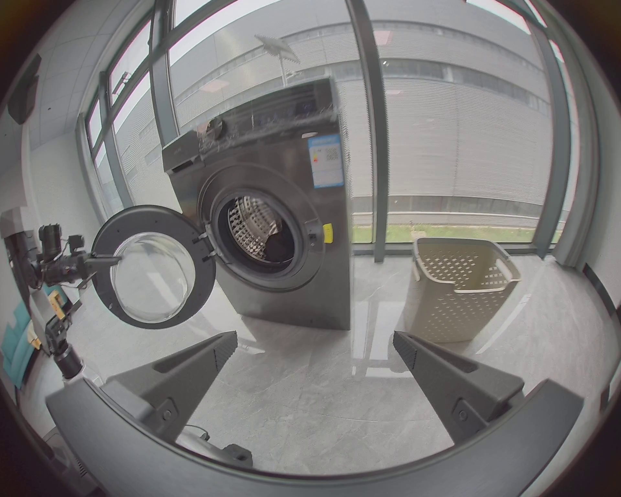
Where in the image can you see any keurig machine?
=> keurig machine not visible
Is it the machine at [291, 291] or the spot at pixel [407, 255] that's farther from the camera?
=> spot at pixel [407, 255]
